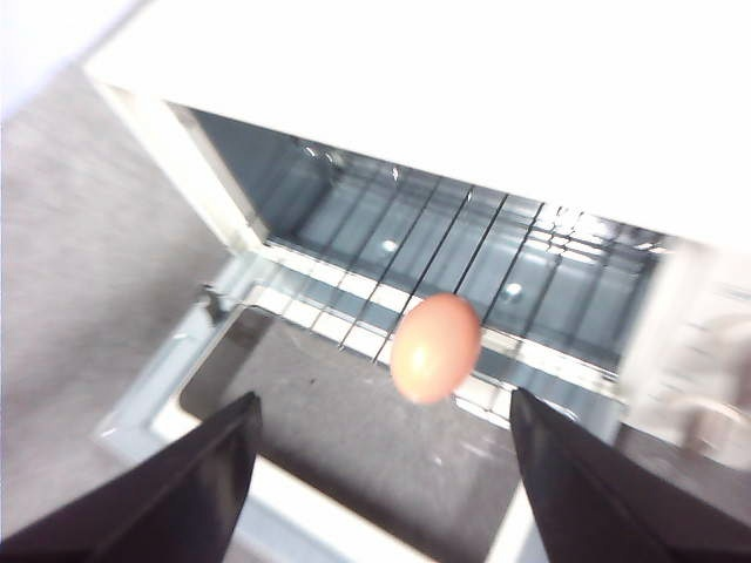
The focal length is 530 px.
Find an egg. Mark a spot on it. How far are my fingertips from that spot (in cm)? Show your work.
Where the fingertips would meet: pixel (389, 406), depth ≈ 12.3 cm
Egg: pixel (437, 340), depth ≈ 27.7 cm
Forward = object depth − fingertip depth = 27.7 − 12.3 = 15.4 cm
Right of the fingertips ≈ 2.6 cm
Down from the fingertips ≈ 0.2 cm
Total distance = √(forward² + right² + down²) = √(15.4² + 2.6² + 0.2²) = 15.6 cm
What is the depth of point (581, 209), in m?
0.177
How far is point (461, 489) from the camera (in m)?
0.327
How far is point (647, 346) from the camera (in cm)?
22.9
